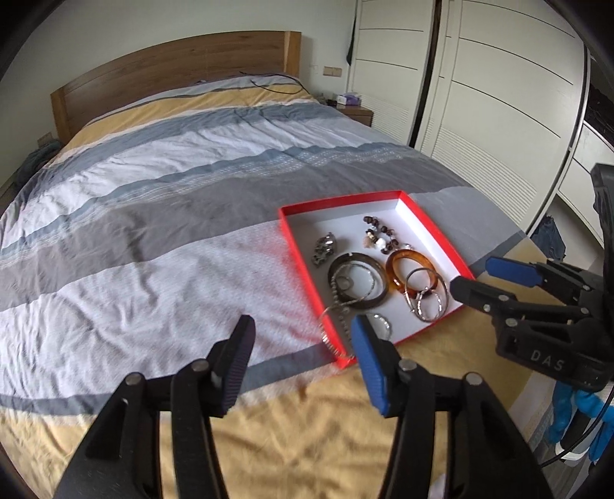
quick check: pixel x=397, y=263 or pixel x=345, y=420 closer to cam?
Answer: pixel x=345, y=420
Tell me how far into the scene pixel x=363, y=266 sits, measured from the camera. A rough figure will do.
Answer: 11 inches
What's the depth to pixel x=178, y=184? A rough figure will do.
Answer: 16 inches
